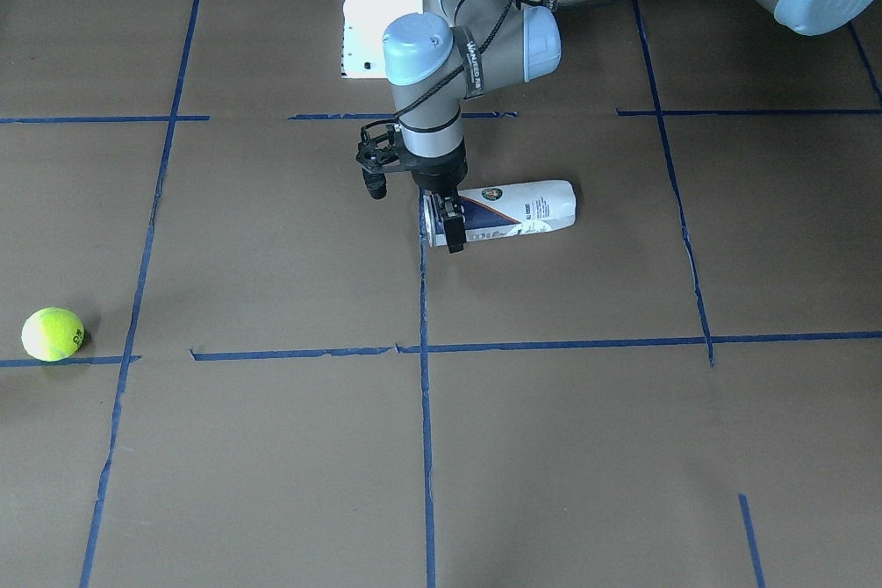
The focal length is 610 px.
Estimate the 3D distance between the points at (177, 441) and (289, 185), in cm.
39.6
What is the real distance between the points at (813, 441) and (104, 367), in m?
0.947
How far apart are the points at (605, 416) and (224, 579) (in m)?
0.508
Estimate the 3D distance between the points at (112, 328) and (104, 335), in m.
0.013
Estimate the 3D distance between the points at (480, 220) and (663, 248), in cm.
28.9
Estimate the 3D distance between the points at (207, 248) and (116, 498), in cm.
34.5
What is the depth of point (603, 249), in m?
0.911
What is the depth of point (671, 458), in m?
0.784
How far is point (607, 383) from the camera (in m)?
0.824
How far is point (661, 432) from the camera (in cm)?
80.4
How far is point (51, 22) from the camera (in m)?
1.037
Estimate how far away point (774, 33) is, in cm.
111.0
